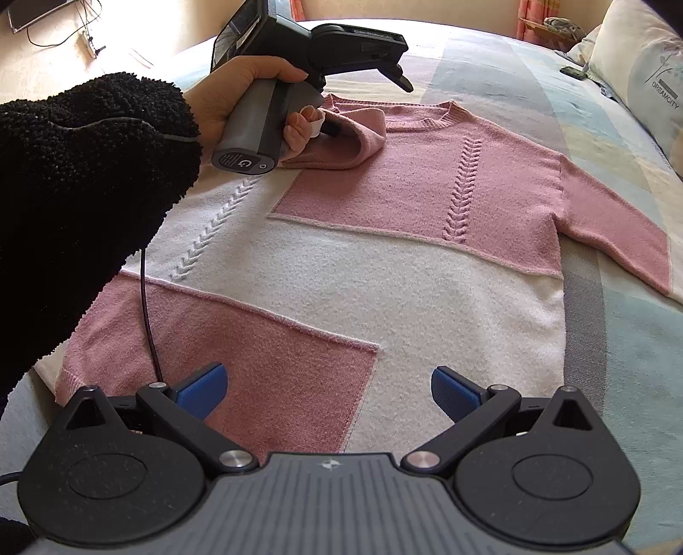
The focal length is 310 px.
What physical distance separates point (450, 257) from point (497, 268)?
0.135 feet

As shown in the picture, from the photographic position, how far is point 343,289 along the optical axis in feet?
0.789

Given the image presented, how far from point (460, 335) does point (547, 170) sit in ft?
0.836

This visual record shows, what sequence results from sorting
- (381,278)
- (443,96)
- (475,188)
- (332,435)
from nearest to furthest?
(332,435) < (381,278) < (475,188) < (443,96)

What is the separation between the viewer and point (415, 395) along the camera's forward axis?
19.1 cm

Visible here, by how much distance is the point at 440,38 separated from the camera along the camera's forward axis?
712 mm

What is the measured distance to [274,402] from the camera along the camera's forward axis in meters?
0.200

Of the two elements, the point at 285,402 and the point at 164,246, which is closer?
the point at 285,402

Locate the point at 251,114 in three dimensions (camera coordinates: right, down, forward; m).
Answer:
(-0.050, -0.113, 0.174)

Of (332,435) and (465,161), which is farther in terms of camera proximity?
(465,161)

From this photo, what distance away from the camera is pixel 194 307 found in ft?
0.812

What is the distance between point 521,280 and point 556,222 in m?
0.080

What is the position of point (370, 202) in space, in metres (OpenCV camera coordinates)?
(0.037, -0.085, 0.288)

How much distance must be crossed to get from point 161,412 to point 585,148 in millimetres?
562

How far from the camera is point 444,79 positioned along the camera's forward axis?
0.467m

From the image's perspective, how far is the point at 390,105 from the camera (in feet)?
1.315

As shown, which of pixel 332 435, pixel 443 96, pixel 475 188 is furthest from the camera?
pixel 443 96

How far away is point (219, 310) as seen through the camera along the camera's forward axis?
24.1cm

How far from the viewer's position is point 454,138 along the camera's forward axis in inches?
13.21

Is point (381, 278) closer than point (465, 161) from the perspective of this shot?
Yes

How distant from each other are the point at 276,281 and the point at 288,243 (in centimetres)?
4.1

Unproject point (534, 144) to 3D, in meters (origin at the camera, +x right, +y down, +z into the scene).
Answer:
(0.263, -0.192, 0.315)

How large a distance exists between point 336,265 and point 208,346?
0.117 meters
